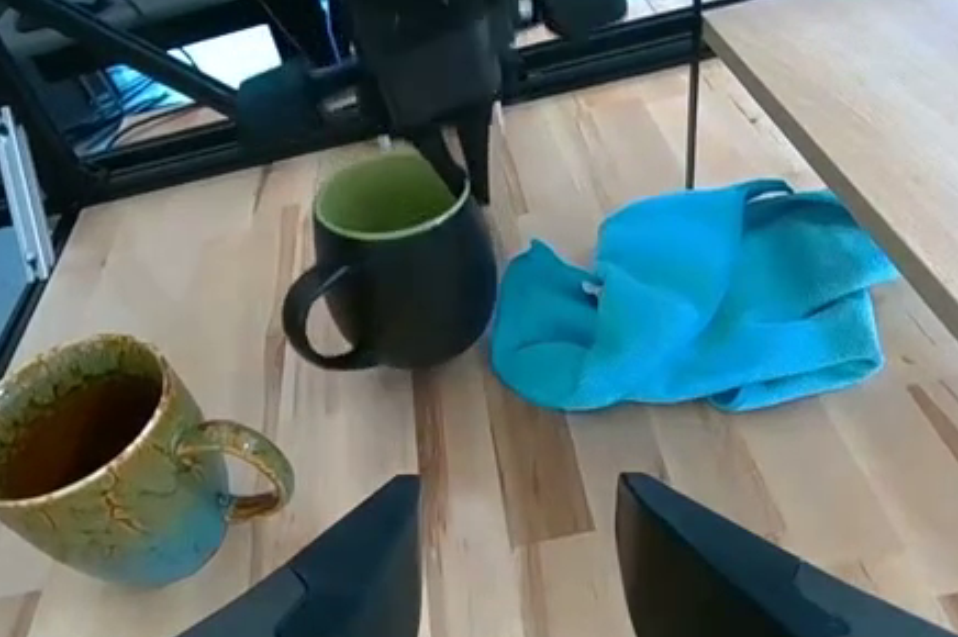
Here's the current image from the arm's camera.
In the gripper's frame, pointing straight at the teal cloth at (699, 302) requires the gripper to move down.
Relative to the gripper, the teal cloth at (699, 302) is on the right.
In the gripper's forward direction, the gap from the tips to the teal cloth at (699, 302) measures 12.2 inches.
